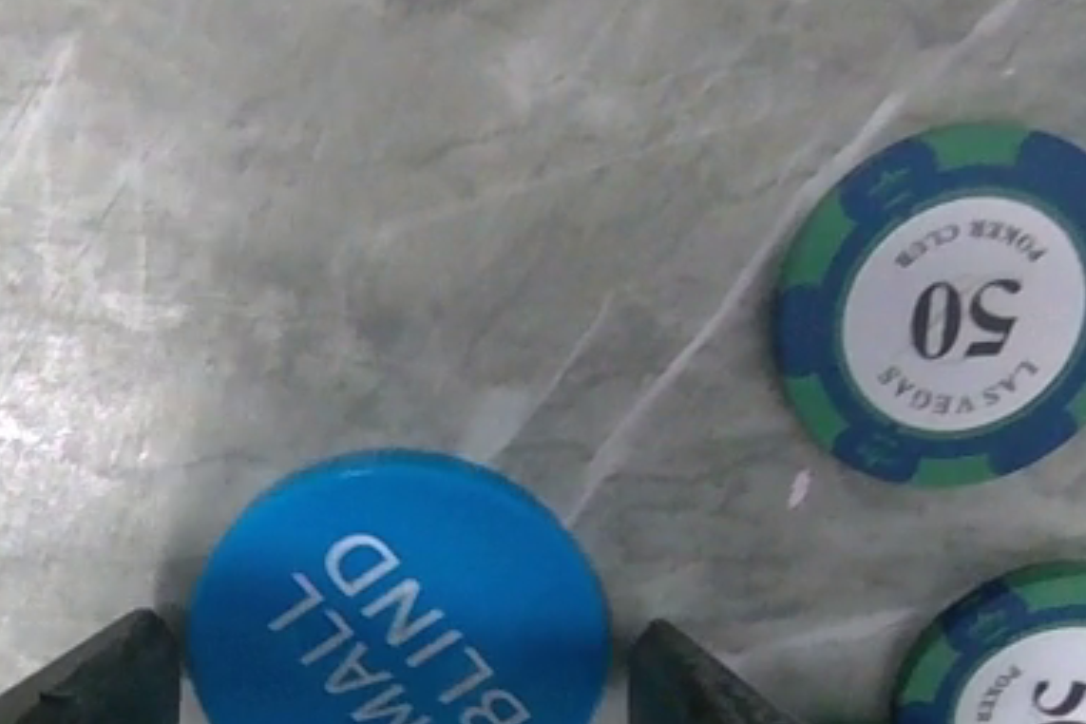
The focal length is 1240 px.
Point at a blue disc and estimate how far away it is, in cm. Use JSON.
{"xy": [397, 634], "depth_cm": 14.6}
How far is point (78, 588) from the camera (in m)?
0.150
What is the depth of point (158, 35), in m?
0.123
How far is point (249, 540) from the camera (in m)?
0.142
